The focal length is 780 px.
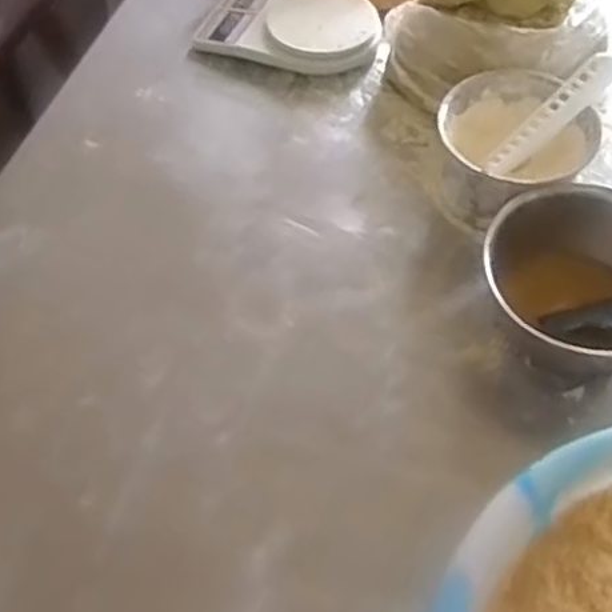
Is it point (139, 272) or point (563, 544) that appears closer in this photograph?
point (563, 544)

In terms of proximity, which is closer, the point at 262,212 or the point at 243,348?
the point at 243,348

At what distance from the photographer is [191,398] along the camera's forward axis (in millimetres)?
688

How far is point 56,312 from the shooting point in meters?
0.722

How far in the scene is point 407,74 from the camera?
87.1 centimetres

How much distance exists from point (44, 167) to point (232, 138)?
0.687 ft

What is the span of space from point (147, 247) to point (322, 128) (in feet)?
0.817

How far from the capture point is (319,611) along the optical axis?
580 mm

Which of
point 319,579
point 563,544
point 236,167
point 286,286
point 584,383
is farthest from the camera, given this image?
point 236,167

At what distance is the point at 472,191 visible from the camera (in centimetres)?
77.5

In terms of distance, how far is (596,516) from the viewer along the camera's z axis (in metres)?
0.530

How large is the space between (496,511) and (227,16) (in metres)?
0.716

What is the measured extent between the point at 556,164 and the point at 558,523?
379 millimetres

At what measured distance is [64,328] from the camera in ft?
2.339

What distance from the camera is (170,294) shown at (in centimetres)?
75.1

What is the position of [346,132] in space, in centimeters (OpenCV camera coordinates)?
(4.5, -19.5, 87.5)

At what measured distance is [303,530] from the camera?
2.029 ft

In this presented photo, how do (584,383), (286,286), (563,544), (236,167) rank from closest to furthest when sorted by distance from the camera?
(563,544) → (584,383) → (286,286) → (236,167)

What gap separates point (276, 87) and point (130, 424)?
460mm

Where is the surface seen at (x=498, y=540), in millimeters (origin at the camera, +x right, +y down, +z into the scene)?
(120, 146, 492)

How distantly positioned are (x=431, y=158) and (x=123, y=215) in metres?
0.336

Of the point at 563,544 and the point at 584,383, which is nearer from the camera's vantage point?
the point at 563,544

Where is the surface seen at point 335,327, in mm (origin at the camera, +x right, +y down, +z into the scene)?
(27, 20, 730)
